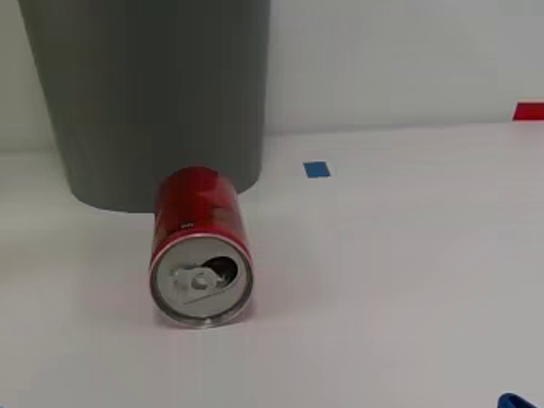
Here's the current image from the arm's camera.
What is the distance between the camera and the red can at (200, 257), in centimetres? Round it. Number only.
32
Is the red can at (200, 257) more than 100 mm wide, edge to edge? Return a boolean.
False
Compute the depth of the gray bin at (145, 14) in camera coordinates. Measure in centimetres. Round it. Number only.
41
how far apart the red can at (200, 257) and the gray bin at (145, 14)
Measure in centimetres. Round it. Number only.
18
